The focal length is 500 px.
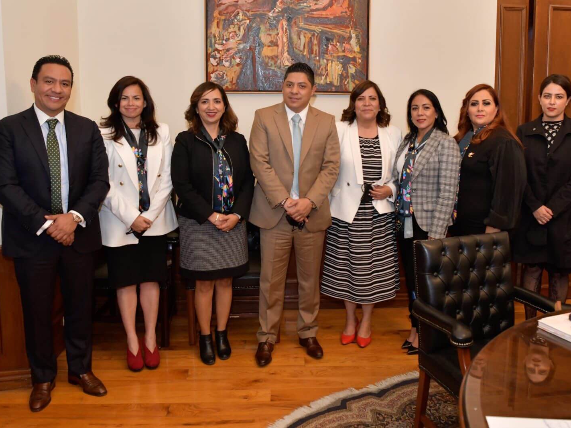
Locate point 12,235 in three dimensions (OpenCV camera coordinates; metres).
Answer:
(-1.30, 0.10, 2.40)

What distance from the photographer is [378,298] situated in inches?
123

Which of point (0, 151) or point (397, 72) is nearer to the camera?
point (0, 151)

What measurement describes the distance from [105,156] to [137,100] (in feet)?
1.21

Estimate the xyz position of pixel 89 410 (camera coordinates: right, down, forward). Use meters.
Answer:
(-0.97, 0.97, 2.50)

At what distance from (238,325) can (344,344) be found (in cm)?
82

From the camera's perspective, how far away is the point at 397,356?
3.10 metres

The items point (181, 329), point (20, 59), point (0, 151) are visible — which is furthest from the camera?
point (181, 329)

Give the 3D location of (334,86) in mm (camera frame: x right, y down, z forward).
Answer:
(371, -972, 3858)

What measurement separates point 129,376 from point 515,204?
2358mm

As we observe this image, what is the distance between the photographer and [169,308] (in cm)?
337

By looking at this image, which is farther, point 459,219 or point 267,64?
point 267,64

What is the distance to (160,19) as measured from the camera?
12.1 ft

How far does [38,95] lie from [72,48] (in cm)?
130

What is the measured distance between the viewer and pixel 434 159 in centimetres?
289

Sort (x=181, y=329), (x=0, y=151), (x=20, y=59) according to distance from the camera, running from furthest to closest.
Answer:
(x=181, y=329) → (x=20, y=59) → (x=0, y=151)

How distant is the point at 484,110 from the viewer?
9.62 feet

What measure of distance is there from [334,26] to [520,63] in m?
1.55

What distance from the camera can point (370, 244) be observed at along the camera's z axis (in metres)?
3.08

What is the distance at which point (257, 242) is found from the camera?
11.7ft

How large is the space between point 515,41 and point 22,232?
3.81 metres

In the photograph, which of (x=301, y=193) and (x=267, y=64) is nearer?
(x=301, y=193)

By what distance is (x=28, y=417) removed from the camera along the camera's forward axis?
2442 millimetres
